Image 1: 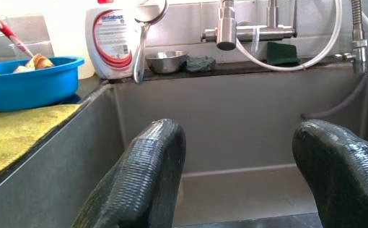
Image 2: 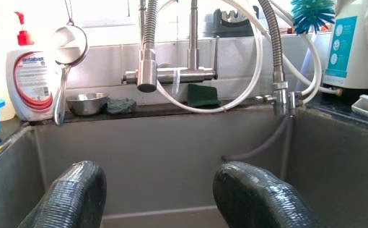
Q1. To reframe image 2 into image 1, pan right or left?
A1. left

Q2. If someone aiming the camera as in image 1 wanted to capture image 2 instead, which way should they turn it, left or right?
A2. right

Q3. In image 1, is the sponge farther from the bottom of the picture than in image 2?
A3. yes

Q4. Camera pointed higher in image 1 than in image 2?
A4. no

